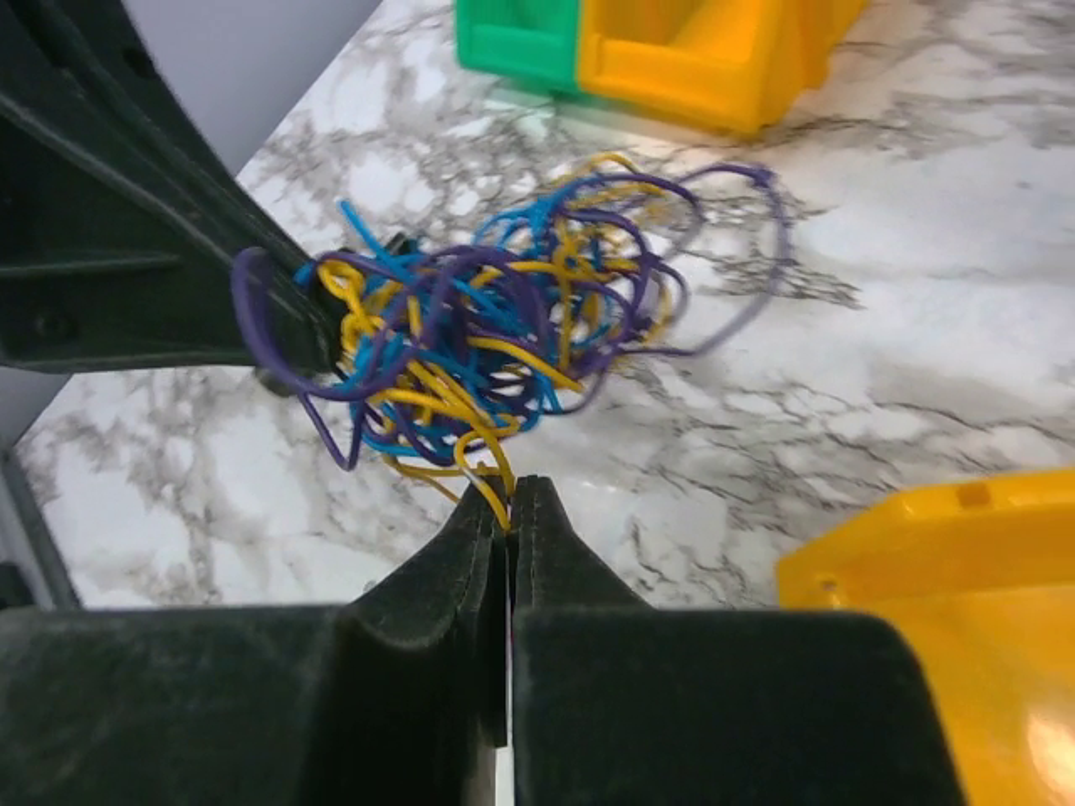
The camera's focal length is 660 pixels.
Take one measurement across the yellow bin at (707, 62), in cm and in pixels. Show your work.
Real size ≈ 13.1 cm
Opposite edges: (578, 67), (825, 67)
Size in the image = 825 − 578 = 247 px
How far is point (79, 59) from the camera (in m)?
0.141
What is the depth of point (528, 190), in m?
0.409
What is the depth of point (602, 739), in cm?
3.0
